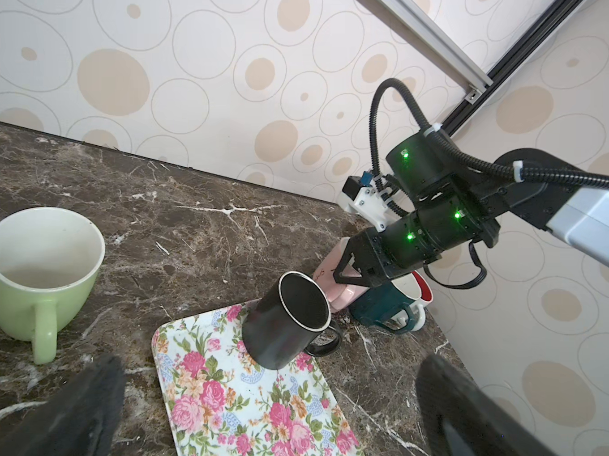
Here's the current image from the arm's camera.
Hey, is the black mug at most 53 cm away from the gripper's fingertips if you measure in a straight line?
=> yes
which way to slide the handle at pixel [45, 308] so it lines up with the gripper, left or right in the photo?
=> right
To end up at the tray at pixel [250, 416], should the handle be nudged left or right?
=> right
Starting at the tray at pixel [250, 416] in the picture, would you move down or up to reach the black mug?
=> up
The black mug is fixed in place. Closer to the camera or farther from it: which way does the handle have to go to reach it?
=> farther
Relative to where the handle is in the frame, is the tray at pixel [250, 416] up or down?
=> down
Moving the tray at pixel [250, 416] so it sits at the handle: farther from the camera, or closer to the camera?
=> closer
